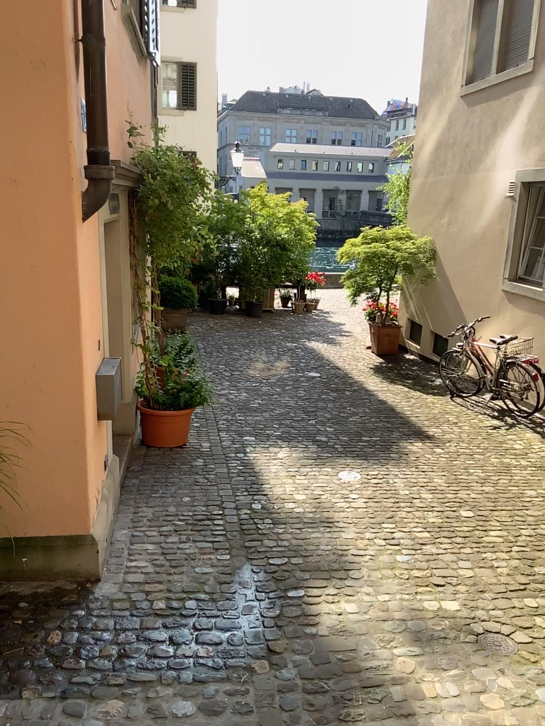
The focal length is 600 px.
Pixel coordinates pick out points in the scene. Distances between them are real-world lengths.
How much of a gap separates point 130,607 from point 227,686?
0.75 m

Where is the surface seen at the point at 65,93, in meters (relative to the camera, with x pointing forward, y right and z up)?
(2.70, -0.93, 1.19)

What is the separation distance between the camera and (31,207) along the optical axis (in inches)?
112

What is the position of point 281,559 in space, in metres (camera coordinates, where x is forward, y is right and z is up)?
(3.68, 0.04, -1.20)

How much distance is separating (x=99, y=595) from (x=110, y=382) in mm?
1300

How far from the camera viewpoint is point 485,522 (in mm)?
4273

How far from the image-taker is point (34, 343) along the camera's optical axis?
299cm

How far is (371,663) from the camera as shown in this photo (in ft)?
9.20

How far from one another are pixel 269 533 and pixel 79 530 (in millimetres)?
1243

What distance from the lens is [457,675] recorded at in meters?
2.73

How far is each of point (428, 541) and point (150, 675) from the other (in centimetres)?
204

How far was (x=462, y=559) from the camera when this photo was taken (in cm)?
377

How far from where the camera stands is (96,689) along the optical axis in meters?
2.57

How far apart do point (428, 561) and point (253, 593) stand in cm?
114

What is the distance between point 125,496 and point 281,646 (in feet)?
6.27

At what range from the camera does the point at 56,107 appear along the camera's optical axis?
2.71m

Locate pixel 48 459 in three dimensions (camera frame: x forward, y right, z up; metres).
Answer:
(3.16, -1.18, -0.52)

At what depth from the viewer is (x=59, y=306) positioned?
2.94 metres
